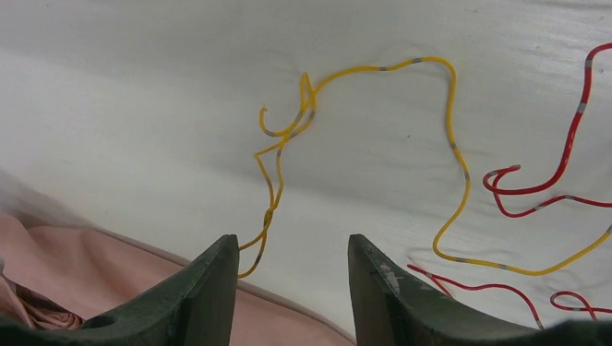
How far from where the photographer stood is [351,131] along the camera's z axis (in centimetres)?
17.1

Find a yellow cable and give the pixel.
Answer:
(450, 122)

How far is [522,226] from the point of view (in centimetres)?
17.0

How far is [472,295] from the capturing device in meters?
0.19

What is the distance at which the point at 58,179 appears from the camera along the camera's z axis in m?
0.24

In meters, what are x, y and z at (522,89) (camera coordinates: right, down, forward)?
(0.078, -0.030, 0.146)

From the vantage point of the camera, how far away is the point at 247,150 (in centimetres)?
19.1

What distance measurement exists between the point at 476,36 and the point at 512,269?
10.5cm

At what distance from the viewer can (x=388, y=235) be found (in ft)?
0.63

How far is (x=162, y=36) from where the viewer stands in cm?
17.5

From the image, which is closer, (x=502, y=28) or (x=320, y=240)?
(x=502, y=28)

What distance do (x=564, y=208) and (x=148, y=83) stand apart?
19.0cm

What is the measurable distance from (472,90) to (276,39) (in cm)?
7.8

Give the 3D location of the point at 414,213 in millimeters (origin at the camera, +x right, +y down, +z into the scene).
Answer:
(49, 19, 182)

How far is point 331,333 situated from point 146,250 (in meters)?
0.12

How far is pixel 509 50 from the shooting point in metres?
0.14

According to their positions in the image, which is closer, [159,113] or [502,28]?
[502,28]

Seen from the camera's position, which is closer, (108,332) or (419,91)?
(108,332)
